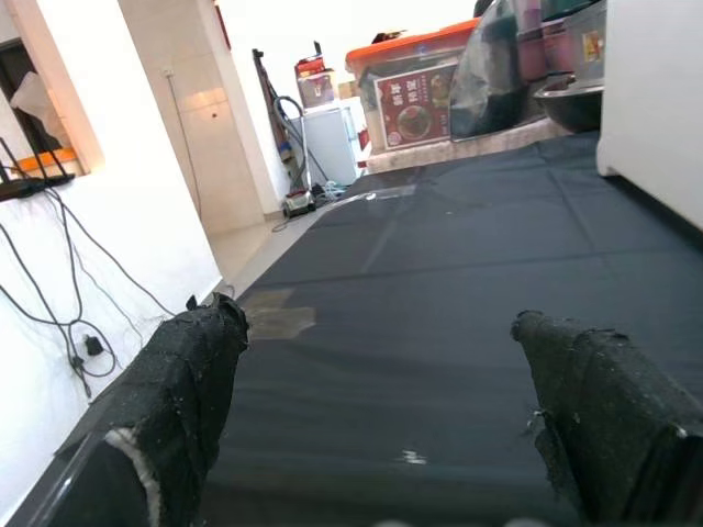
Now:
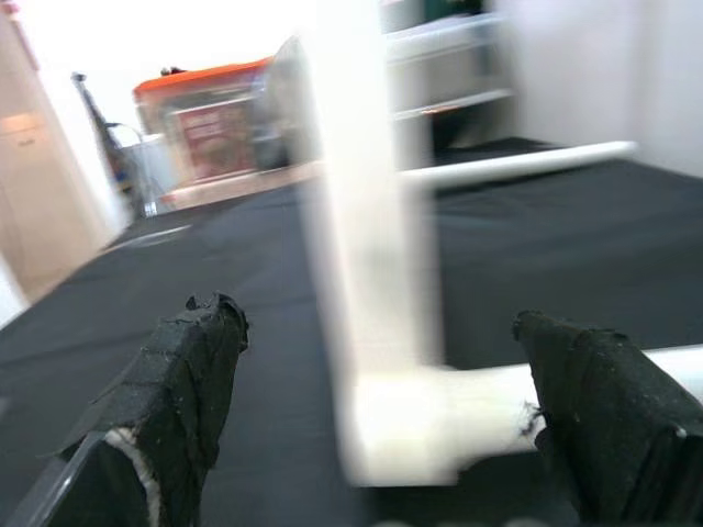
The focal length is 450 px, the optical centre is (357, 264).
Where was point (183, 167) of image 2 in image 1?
[377, 134]
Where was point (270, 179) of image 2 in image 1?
[462, 148]
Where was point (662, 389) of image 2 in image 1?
on the gripper
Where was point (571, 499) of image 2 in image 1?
on the gripper
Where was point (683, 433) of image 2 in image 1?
on the gripper
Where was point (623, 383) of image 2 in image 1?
on the gripper
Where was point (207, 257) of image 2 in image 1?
[450, 213]
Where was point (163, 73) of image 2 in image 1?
[370, 41]
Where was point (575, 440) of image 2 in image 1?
on the gripper
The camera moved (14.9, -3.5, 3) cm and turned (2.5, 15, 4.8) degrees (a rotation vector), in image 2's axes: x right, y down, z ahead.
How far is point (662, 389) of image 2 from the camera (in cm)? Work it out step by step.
Match in image 1: it moves with the camera, so can't triangulate
Depth ≈ 6.5 cm
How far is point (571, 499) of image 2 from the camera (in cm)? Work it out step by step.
Match in image 1: it moves with the camera, so can't triangulate
Depth ≈ 8.0 cm
